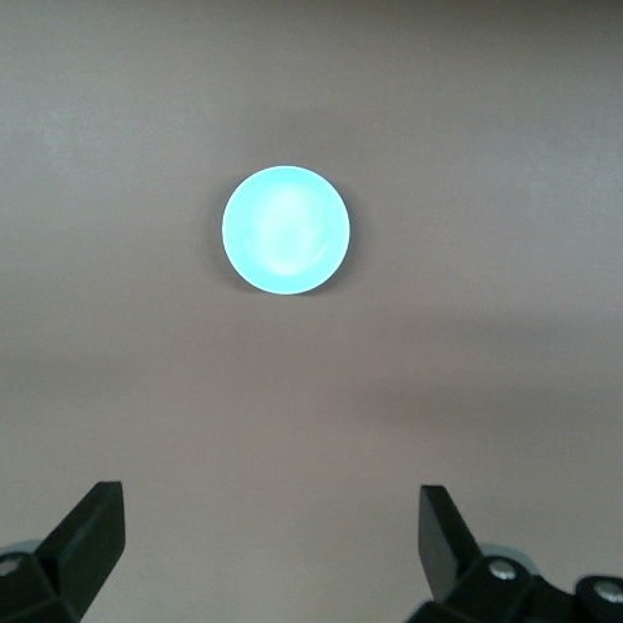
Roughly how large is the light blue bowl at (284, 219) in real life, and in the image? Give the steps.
Actual span: about 12.2 cm
Edges: (285, 166), (285, 293)
Span in pixels = 293 - 166 = 127 px
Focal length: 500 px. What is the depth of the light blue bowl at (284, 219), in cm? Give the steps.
Depth = focal length * actual span / span in pixels = 500 * 12.2 / 127 = 48.0 cm
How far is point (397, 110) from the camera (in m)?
0.494
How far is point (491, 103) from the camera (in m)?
0.494
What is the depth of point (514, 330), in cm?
53.9
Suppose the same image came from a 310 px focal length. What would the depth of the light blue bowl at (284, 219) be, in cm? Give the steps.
Depth = focal length * actual span / span in pixels = 310 * 12.2 / 127 = 29.8 cm
